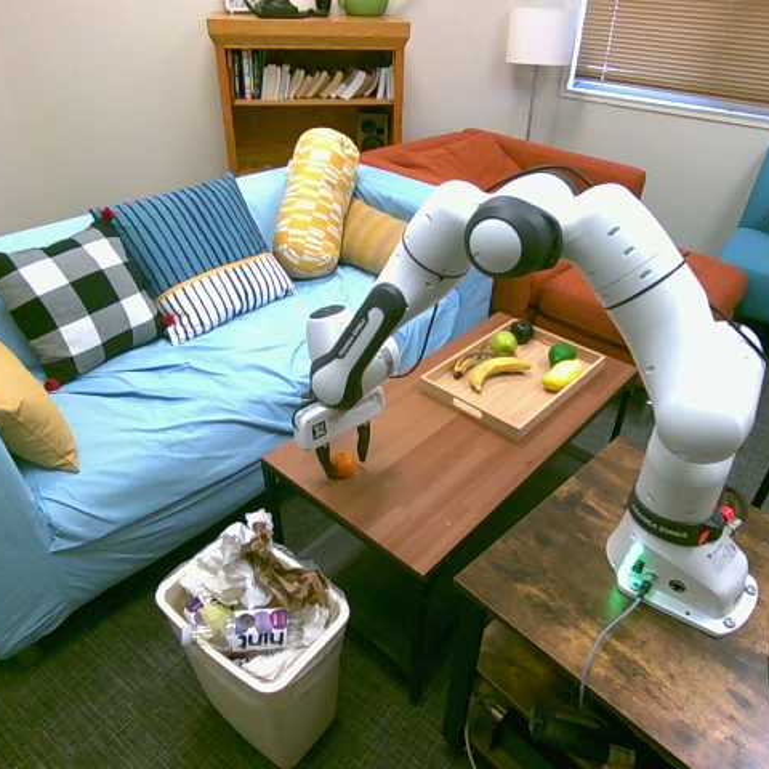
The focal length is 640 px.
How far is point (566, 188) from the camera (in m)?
0.85
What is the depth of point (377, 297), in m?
0.95
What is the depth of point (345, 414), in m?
1.23
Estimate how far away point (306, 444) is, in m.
1.19
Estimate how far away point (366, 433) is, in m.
1.29
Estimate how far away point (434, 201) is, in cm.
89.3
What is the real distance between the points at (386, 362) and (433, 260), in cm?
23.9
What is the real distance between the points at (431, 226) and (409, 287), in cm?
9.6
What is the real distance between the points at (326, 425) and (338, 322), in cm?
20.9
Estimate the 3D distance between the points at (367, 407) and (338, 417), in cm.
7.0
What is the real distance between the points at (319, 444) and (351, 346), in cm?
28.6
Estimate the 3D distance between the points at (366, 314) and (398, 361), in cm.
17.8
